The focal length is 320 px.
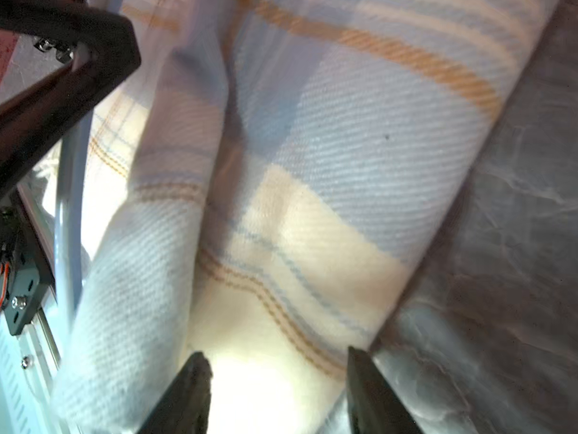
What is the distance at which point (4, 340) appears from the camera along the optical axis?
1.048ft

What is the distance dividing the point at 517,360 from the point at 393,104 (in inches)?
3.72

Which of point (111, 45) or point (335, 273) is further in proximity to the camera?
point (335, 273)

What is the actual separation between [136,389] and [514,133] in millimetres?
163

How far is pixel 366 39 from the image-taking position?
0.109 m

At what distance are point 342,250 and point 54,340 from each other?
11.36 inches

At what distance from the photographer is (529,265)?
4.78 inches

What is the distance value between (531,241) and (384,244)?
0.177ft

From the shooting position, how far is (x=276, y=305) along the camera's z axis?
132 mm

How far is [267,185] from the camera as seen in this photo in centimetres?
13.0

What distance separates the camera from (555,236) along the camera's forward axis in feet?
0.388

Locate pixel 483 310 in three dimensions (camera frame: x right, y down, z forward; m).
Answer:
(0.072, 0.032, 0.127)

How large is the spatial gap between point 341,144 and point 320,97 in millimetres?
18

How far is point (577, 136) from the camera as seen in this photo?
117mm

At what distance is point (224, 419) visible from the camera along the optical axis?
13.9 centimetres

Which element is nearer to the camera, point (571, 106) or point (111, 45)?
point (111, 45)

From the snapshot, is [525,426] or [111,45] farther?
[525,426]

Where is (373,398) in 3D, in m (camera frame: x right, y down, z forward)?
(0.019, 0.038, 0.078)

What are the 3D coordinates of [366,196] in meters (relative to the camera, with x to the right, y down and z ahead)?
(0.027, -0.007, 0.114)

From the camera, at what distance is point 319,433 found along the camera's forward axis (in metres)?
0.154

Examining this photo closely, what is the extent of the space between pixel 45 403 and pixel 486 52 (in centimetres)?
36.7
